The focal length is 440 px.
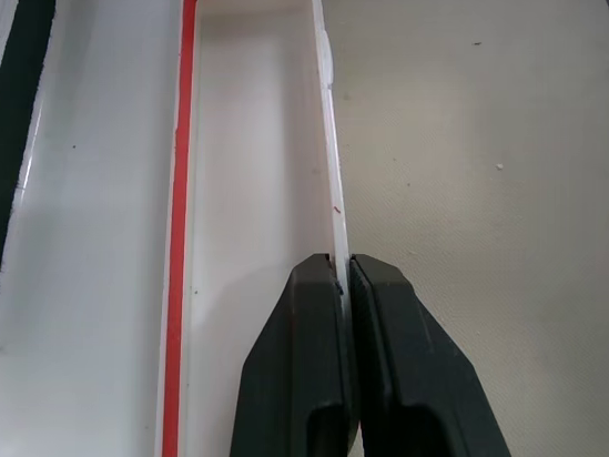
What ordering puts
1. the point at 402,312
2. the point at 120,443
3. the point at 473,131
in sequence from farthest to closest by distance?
the point at 473,131 > the point at 120,443 > the point at 402,312

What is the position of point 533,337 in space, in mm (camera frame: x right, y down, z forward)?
(59, 28, 110)

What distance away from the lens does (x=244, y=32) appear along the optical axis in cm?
14.2

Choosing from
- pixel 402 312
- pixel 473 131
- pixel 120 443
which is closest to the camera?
pixel 402 312

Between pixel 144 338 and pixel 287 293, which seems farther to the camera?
pixel 144 338

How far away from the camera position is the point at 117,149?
125mm

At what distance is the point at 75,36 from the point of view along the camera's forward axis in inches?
5.42

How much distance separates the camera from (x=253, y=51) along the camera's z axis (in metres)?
0.140

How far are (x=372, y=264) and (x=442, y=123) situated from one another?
7.1 cm

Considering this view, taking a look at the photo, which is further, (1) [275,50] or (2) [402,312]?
(1) [275,50]

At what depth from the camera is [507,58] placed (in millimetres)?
147

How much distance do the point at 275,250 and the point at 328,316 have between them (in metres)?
0.050

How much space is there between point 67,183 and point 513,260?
0.412 feet

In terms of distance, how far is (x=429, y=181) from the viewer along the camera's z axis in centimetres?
12.9

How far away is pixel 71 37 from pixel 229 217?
80 millimetres

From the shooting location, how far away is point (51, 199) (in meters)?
0.119

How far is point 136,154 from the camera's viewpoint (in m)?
0.125

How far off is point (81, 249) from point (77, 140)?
33mm

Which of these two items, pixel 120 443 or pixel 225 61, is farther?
pixel 225 61

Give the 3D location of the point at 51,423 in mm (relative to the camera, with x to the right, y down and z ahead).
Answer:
(-59, 46, 101)

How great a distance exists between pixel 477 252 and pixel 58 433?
0.116 meters

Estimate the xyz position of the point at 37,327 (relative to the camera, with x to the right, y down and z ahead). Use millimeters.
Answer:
(-67, 25, 108)

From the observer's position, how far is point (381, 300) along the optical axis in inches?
2.80
